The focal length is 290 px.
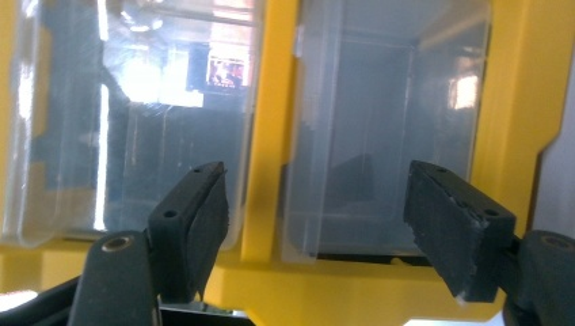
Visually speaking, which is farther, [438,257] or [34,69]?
[34,69]

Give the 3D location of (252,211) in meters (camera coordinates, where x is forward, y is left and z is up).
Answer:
(0.107, 0.012, -0.018)

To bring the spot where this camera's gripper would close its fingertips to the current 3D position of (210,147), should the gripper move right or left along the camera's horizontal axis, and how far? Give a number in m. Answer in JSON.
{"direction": "left", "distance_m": 0.037}

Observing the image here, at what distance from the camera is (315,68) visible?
10.6 centimetres

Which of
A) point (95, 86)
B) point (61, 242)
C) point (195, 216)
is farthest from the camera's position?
point (95, 86)

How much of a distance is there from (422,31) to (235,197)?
0.101 meters

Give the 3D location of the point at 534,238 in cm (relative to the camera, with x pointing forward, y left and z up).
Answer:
(6.6, -5.6, -1.7)

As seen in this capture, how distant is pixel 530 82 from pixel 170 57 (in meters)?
0.139

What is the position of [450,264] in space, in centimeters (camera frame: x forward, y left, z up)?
(7.6, -4.3, -2.7)

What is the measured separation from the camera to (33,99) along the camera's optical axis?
10.4 cm

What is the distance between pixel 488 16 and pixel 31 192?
0.623 ft

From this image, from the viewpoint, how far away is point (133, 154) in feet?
0.351

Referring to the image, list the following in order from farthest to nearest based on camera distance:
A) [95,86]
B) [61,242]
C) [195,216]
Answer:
[95,86]
[61,242]
[195,216]

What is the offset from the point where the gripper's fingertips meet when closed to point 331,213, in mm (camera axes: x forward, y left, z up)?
(8, -8, -14)

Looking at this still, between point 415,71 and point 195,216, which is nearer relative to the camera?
point 195,216

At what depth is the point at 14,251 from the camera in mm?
86

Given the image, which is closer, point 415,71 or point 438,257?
point 438,257

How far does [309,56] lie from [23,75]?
101 mm

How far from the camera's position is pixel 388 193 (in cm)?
10.8

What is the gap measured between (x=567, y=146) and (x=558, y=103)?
0.016m

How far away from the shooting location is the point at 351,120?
0.120 m

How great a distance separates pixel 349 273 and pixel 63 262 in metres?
0.092

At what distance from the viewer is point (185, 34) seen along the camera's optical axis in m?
0.118

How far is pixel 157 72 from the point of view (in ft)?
0.387

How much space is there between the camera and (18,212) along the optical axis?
10.3cm

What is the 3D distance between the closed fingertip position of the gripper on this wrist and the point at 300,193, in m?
0.009

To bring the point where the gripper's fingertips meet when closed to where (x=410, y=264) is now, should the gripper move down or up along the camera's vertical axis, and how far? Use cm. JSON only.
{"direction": "down", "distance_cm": 2.7}
